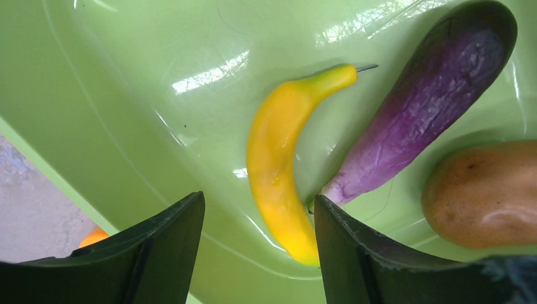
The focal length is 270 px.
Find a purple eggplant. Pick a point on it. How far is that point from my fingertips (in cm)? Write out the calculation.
Where the fingertips would meet: at (258, 198), depth ≈ 14.8 cm
Purple eggplant: at (455, 64), depth ≈ 14.1 cm
Ahead = object depth - fingertip depth = 14.1 - 14.8 = -0.7 cm
Right of the fingertips ≈ 10.3 cm
Down from the fingertips ≈ -7.1 cm
Total distance = sqrt(ahead^2 + right^2 + down^2) = sqrt((-0.7)^2 + 10.3^2 + (-7.1)^2) = 12.5 cm
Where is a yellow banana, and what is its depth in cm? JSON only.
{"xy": [289, 104], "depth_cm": 17.1}
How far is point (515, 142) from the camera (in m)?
0.171
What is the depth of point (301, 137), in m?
0.207
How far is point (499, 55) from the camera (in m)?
0.138
